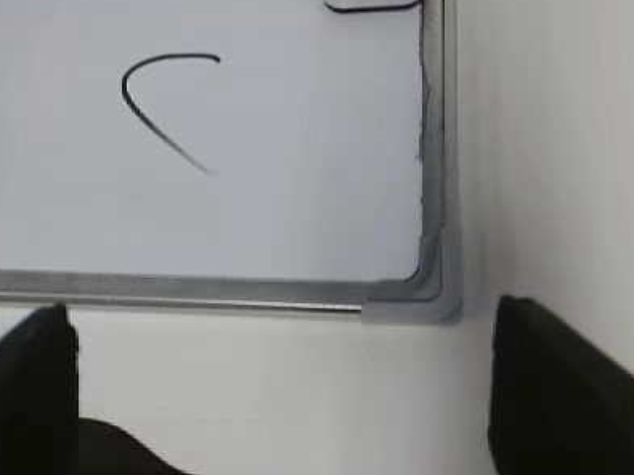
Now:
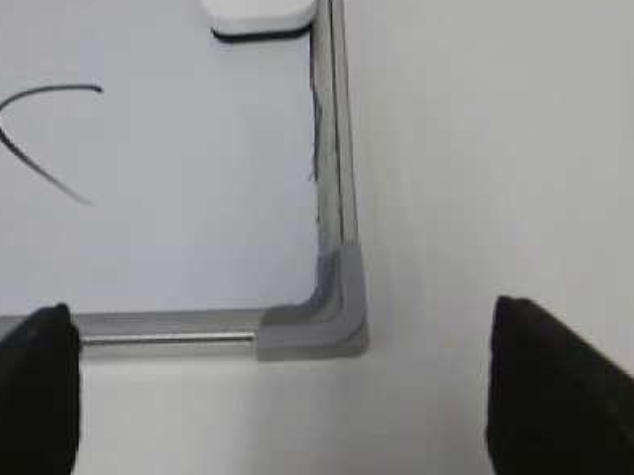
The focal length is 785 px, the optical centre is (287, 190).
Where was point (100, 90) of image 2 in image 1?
[218, 60]
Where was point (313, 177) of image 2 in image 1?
[419, 158]
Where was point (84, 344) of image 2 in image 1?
[207, 307]
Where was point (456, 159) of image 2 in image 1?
[556, 141]
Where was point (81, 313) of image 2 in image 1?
[210, 278]
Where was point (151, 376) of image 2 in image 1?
[271, 335]
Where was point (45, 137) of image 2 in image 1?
[171, 105]
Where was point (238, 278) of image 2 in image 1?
[346, 254]
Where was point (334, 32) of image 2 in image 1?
[446, 5]
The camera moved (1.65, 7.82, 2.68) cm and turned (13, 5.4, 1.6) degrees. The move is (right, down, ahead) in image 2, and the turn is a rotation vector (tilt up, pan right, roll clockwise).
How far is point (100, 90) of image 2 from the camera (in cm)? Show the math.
In image 1: (218, 60)
Lens distortion: small
With the camera's turn undone = (218, 60) rotated by (-13, -5.4, -1.6) degrees = (142, 242)
Disparity in y = 242 - 90 = 152 px
Pixels from centre = 242 - 190 = 52 px
Depth = (focal length * move down - pixels from centre * move ahead) / disparity = (785 * 7.82 - 52 * 2.68) / 152 = (6138.7 - 139.36) / 152 = 5999.34 / 152 = 39.5 cm
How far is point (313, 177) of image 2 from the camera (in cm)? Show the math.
In image 1: (419, 158)
Lens distortion: small
With the camera's turn undone = (419, 158) rotated by (-13, -5.4, -1.6) degrees = (347, 335)
Disparity in y = 335 - 177 = 158 px
Pixels from centre = 335 - 190 = 145 px
Depth = (focal length * move down - pixels from centre * move ahead) / disparity = (785 * 7.82 - 145 * 2.68) / 158 = (6138.7 - 388.6) / 158 = 5750.1 / 158 = 36.4 cm
